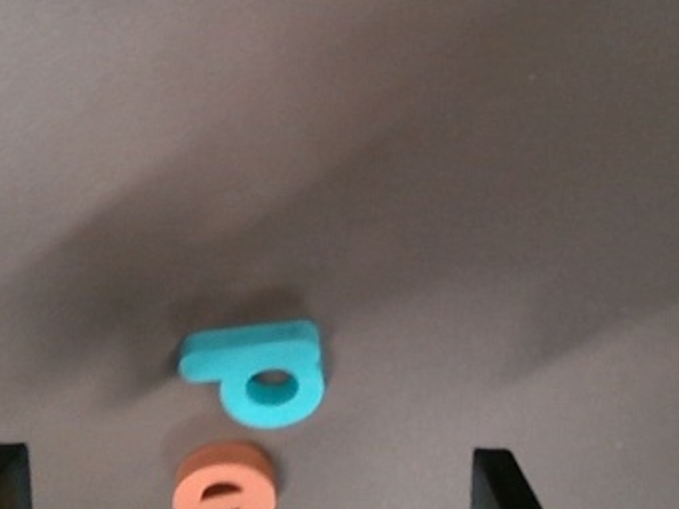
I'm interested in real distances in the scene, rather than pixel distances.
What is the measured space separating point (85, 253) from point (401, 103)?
75 mm

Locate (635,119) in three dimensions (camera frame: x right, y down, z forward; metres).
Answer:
(0.063, -0.029, 0.166)

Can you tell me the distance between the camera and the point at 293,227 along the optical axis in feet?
0.553

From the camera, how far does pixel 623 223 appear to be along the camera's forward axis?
179 mm

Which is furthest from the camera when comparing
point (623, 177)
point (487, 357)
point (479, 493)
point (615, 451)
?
point (615, 451)

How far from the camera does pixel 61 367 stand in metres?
0.179

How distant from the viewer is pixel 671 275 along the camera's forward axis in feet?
0.616

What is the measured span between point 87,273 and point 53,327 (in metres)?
0.017

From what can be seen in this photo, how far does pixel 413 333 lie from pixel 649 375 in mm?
64

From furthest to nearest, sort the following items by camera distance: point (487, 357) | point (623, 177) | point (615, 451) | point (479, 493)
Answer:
point (615, 451), point (487, 357), point (623, 177), point (479, 493)

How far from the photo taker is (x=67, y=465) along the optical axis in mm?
194

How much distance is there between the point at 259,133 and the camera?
15.7 centimetres

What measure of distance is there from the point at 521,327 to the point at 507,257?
21mm

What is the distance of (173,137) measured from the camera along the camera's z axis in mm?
155

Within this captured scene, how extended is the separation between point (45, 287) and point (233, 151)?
0.171ft

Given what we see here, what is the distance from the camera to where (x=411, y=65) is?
0.505 feet

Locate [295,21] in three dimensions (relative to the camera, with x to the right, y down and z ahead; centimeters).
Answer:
(-0.9, -4.5, 14.7)

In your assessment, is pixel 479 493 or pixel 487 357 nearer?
pixel 479 493

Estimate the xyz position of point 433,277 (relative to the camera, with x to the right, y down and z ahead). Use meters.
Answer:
(0.021, 0.005, 0.180)

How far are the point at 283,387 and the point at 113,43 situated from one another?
87 mm

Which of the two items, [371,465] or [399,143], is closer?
[399,143]

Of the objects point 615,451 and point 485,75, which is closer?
point 485,75

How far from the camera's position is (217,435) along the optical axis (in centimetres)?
19.5
